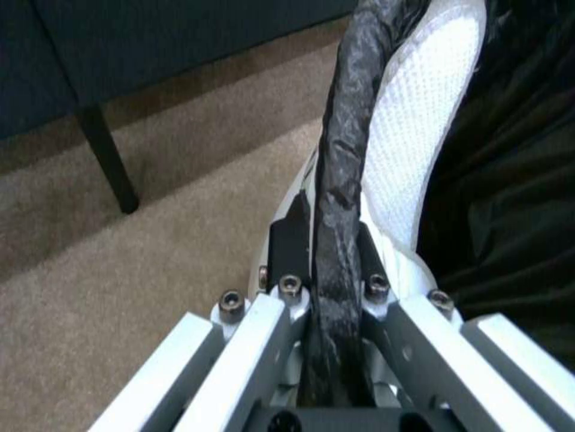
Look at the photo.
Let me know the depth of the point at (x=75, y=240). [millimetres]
406 millimetres
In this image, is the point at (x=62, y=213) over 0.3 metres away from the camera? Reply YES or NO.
YES
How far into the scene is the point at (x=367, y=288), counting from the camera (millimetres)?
99 millimetres
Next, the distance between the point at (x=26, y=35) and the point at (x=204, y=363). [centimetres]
25.3 centimetres
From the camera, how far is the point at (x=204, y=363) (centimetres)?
7.9 centimetres
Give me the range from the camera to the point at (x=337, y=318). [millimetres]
94 millimetres
